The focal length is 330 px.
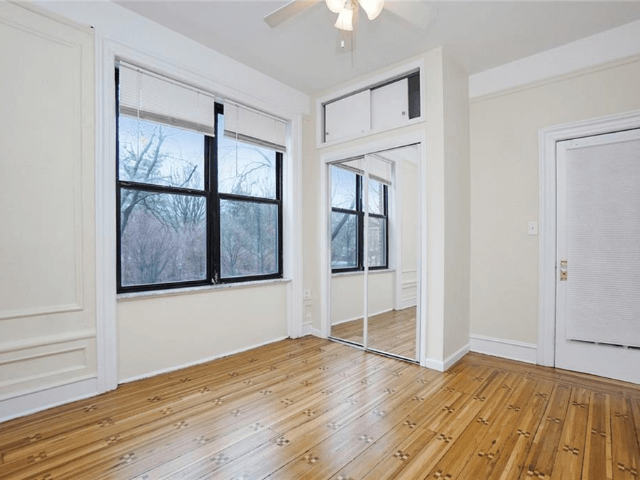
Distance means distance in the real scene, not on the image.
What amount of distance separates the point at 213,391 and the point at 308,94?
11.3 ft

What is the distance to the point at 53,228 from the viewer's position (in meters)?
2.43

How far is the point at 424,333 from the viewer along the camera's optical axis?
313cm

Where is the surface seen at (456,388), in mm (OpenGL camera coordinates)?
(1101, -1195, -2643)

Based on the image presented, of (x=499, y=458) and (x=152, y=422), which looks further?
(x=152, y=422)

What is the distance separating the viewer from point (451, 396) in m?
2.50

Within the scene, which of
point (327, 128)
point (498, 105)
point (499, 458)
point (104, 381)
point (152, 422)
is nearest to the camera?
point (499, 458)

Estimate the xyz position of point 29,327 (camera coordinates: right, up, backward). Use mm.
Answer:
(-1960, -590, -2350)

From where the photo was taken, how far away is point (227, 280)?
3.56 m

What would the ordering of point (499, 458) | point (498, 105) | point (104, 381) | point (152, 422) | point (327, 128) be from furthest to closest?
point (327, 128) → point (498, 105) → point (104, 381) → point (152, 422) → point (499, 458)

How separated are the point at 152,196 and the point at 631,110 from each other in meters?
4.14

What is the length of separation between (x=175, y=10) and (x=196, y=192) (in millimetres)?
1498

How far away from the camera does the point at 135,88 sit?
286 cm

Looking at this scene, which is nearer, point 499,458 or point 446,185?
point 499,458

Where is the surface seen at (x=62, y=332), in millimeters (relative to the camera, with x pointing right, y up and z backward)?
(-1831, -662, -2467)

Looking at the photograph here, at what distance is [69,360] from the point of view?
2.49 metres

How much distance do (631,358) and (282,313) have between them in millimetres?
3302

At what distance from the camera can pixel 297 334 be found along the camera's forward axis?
4.05 metres

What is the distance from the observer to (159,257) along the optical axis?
10.2ft

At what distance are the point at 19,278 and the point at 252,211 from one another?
2.01 m

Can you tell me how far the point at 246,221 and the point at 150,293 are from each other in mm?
1213

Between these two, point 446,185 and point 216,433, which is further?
point 446,185

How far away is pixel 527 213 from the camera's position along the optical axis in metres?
3.16
